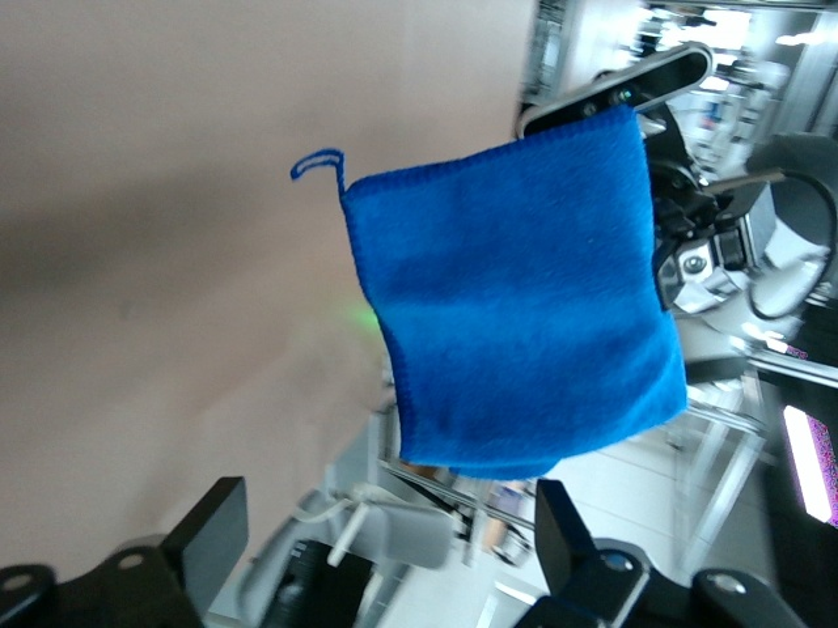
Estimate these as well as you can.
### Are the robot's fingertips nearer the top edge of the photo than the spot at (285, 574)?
Yes.

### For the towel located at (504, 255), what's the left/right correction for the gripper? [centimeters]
3.9 centimeters right, roughly.

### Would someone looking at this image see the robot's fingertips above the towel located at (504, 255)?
No.

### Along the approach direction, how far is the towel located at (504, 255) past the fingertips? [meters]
0.021 meters forward.

